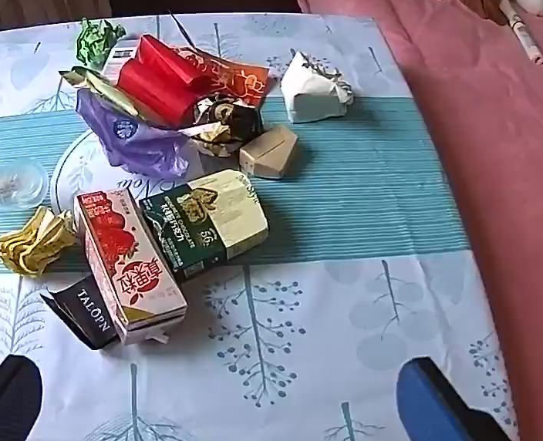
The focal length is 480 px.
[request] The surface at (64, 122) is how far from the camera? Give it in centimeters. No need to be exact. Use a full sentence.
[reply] The surface at (64, 122) is at a depth of 51 centimeters.
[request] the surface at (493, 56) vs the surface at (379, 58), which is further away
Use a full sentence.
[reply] Ranking the surface at (493, 56) and the surface at (379, 58) by depth, the farther comes out as the surface at (493, 56).
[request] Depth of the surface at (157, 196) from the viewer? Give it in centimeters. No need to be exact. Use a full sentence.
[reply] Along the camera's viewing axis, the surface at (157, 196) is 42 centimeters out.
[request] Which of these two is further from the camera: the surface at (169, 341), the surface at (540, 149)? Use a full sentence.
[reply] Of the surface at (169, 341) and the surface at (540, 149), the one farther from the camera is the surface at (540, 149).
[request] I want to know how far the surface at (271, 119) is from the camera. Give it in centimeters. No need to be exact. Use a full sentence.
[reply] The distance between the lens and the surface at (271, 119) is 53 centimeters.
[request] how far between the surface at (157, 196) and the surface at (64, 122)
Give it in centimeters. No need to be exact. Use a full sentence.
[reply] The distance of the surface at (157, 196) from the surface at (64, 122) is about 19 centimeters.
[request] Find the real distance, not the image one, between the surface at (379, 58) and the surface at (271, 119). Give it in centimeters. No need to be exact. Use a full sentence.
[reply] Measured point to point, the surface at (379, 58) and the surface at (271, 119) are 21 centimeters apart.
